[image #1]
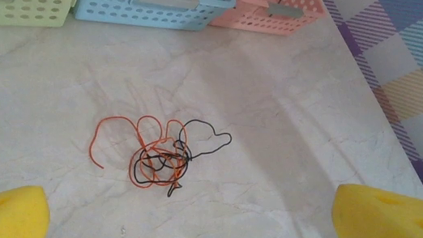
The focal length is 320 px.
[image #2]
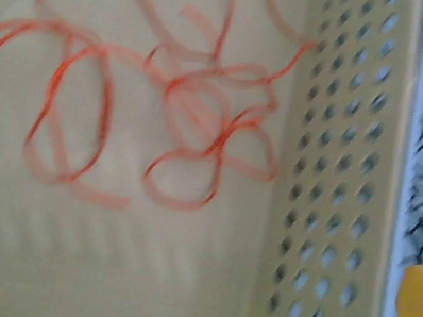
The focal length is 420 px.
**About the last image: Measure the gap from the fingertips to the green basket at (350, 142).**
14.8 centimetres

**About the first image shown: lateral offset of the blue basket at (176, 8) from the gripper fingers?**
left: 1.4 centimetres

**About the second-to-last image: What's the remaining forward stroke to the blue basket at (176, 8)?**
34.4 centimetres

